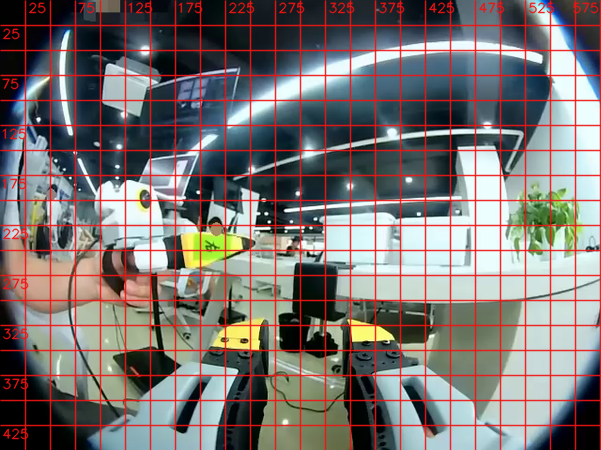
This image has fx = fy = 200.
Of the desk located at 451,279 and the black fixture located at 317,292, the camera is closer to the desk.
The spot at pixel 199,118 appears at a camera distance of 74 centimetres.
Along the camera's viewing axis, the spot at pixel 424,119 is 248 centimetres out.
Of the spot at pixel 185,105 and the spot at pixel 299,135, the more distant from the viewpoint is the spot at pixel 299,135.
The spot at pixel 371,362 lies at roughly 6 centimetres from the camera.
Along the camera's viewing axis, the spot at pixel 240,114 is 238 centimetres out.
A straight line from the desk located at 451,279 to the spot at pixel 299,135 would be 370 centimetres long.
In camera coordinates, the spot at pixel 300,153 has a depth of 390 centimetres.
